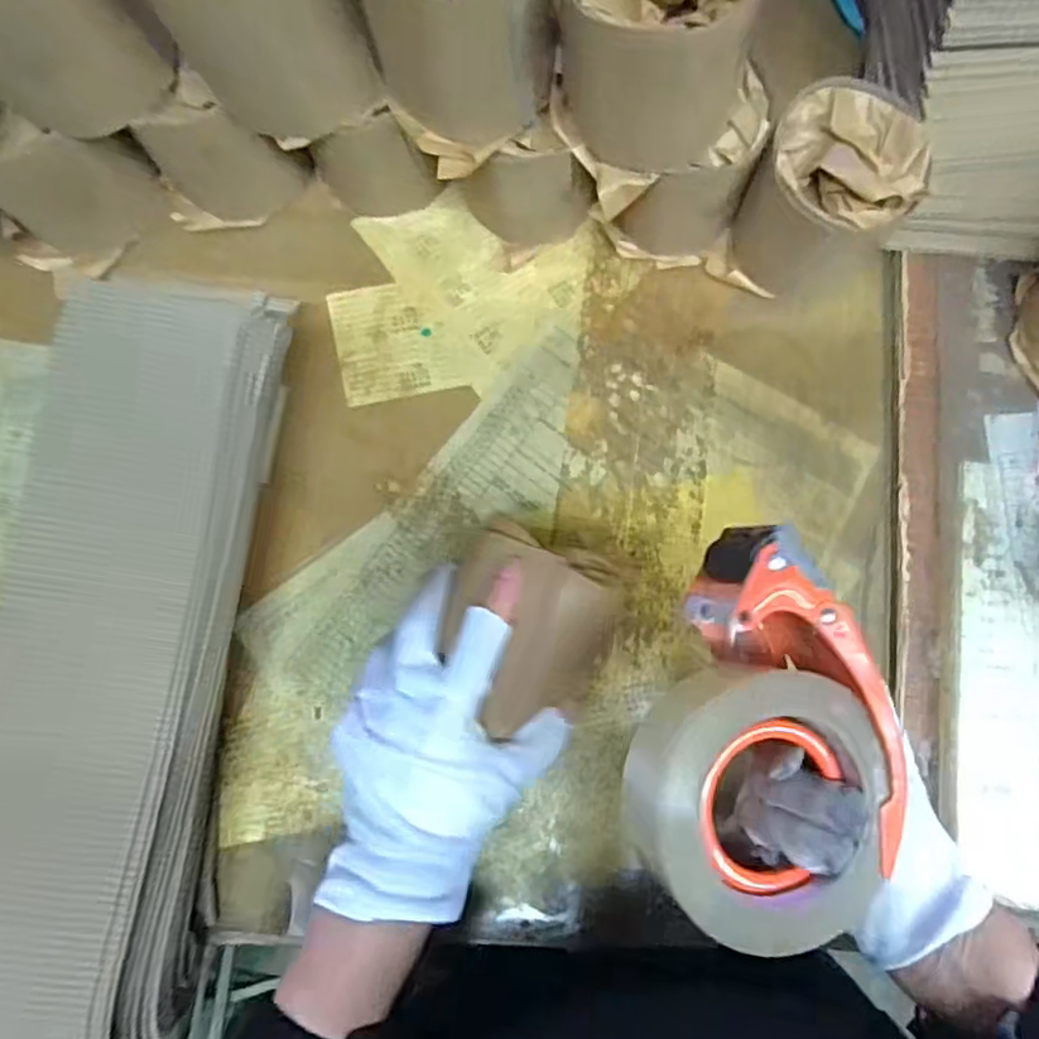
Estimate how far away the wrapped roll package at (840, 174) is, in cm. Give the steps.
Edge pixels: (868, 83), (768, 298)
True span ≈ 15.4 cm
Span in pixels = √((868 - 768)² + (298 - 83)²) = 237 px
Focal length ≈ 740 px
Distance = focal length · true span / span in pixels = 740 · 15.4 / 237 = 48.1 cm
